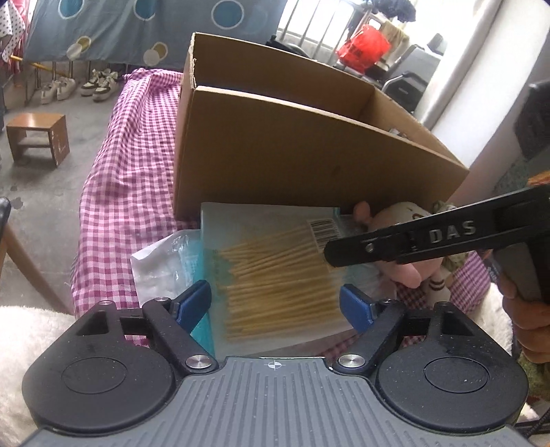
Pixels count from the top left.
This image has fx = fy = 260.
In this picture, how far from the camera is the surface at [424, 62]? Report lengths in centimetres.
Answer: 119.0 centimetres
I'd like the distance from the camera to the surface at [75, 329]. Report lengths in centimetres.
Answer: 6.4 centimetres
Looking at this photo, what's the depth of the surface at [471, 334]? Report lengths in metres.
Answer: 0.065 metres
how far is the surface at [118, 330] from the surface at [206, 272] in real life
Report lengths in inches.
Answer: 3.9 inches
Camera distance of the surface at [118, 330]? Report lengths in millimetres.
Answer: 68 millimetres
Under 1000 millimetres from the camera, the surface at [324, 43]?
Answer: no
